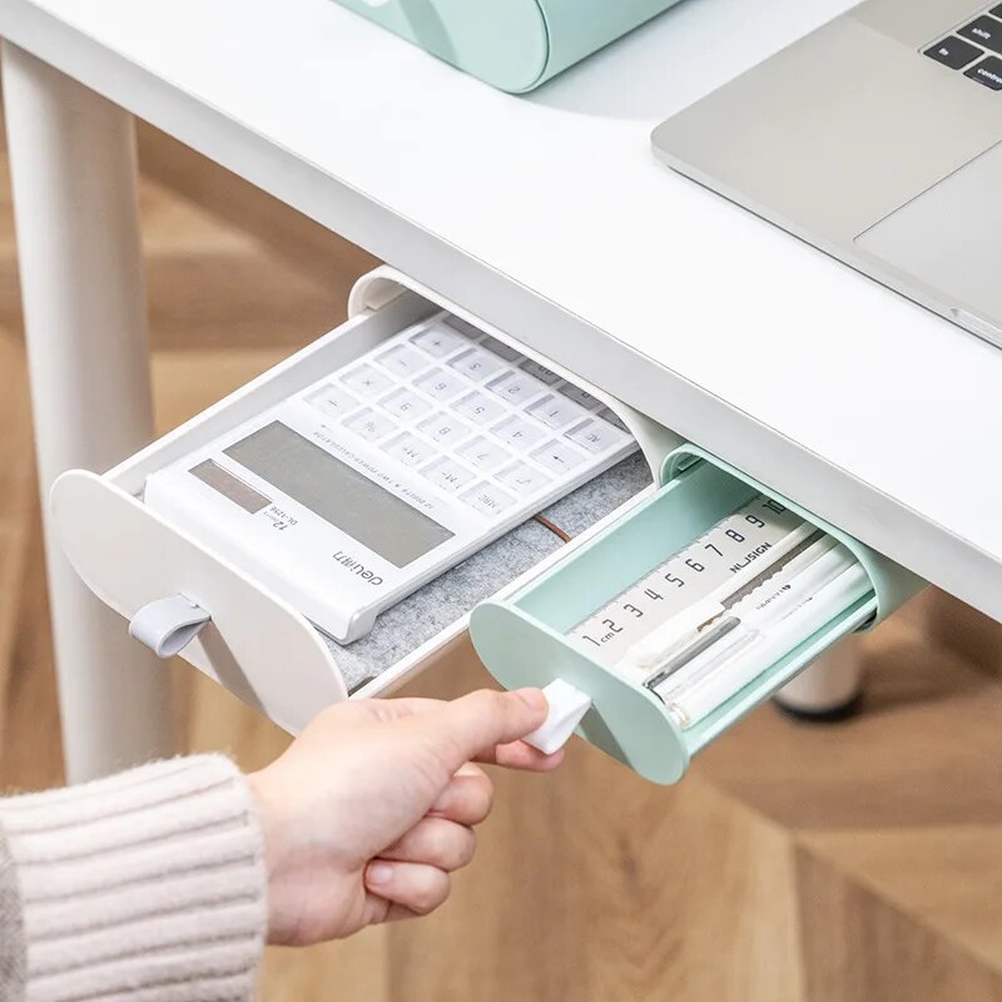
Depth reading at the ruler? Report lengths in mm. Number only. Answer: 979
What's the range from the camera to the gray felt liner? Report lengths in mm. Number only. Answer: 1005
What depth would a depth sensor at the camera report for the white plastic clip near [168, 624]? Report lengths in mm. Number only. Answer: 993
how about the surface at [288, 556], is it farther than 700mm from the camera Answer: Yes.
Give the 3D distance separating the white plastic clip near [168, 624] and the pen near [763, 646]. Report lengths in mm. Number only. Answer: 217
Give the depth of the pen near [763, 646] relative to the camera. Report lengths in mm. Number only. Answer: 938
